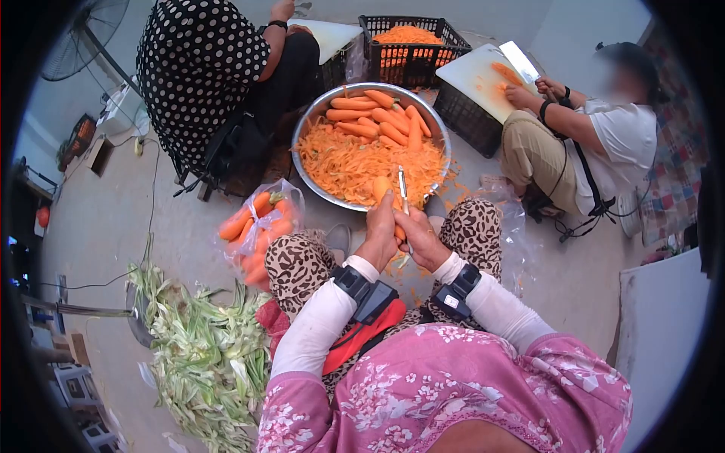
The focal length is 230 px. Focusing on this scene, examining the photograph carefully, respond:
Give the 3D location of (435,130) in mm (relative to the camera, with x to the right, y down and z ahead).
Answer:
(269, -339, 803)

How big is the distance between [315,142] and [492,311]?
0.73 m

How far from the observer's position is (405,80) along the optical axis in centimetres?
95.6

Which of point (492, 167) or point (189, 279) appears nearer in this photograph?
point (189, 279)

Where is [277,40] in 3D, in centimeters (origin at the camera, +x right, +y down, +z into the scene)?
(-23.9, -50.1, 46.5)

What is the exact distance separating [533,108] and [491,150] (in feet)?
1.04

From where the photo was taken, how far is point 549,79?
588 millimetres

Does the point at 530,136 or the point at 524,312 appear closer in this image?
the point at 524,312

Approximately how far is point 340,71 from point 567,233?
50.64 inches

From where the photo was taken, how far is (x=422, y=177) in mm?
712

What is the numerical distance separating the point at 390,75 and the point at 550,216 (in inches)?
39.14

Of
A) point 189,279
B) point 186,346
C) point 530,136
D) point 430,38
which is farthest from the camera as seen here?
point 430,38

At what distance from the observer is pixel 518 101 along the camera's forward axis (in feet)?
2.08

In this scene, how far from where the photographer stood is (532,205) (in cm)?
82.9

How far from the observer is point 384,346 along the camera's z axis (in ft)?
1.04

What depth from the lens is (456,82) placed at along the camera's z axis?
71.6cm

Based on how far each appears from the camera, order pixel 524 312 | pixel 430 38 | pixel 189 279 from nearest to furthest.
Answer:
pixel 524 312, pixel 189 279, pixel 430 38

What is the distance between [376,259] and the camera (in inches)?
14.20

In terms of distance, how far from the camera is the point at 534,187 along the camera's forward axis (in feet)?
2.60

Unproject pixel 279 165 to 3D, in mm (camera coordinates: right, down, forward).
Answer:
(-334, -217, 861)

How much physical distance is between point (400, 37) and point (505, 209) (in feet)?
2.93

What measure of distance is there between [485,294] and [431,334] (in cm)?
10.9

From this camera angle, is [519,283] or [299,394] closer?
[299,394]
